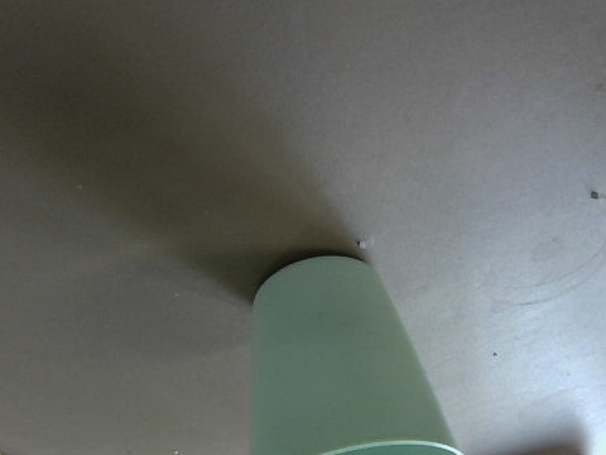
Guess how far the spot at pixel x=423, y=260 is from the lens. Use inches. Reply in plain English. Maybe 9.8in.
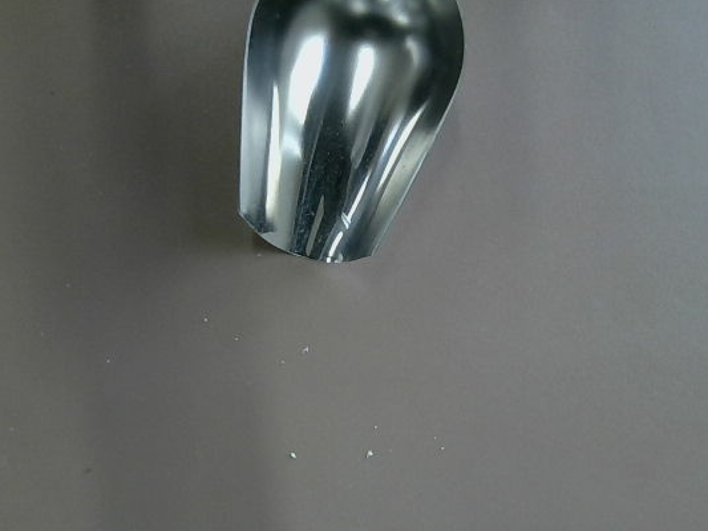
Guess how far the spot at pixel x=222, y=226 is from the lens. Use inches. Reply in plain English. Maybe 12.4in.
